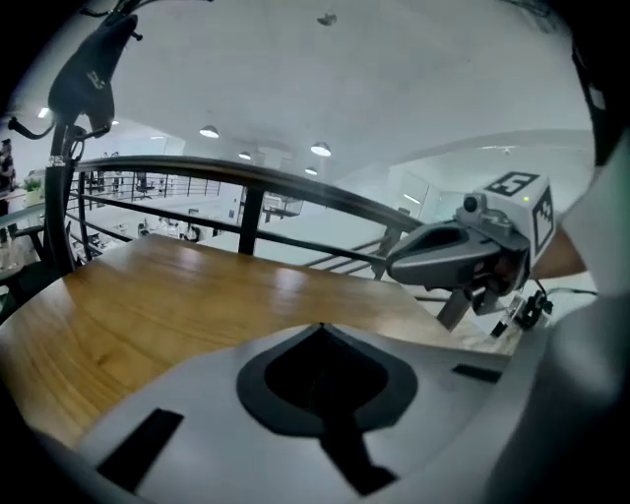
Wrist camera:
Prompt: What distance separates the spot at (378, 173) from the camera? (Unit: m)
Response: The spot at (378, 173) sits about 3.08 meters away.

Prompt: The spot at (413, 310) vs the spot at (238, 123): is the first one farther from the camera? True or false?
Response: False

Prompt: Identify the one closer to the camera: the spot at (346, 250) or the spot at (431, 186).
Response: Looks like the spot at (346, 250).

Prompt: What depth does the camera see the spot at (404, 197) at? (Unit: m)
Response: Its depth is about 3.16 meters.

